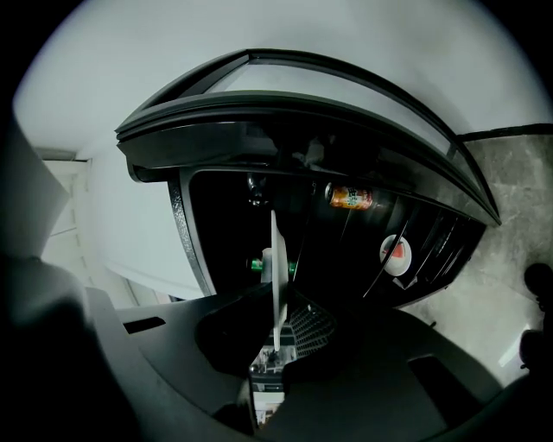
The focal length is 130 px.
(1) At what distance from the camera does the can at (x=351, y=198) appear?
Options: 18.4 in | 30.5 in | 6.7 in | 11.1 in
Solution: 11.1 in
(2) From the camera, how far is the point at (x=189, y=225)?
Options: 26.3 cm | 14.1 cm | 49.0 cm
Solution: 14.1 cm
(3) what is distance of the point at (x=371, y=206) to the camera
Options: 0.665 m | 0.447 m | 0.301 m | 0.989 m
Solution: 0.301 m
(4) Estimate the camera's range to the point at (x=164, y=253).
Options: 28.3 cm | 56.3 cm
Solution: 56.3 cm
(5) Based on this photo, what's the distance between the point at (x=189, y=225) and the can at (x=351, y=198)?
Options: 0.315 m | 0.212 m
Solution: 0.315 m
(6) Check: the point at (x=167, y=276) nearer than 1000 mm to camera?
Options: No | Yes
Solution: Yes
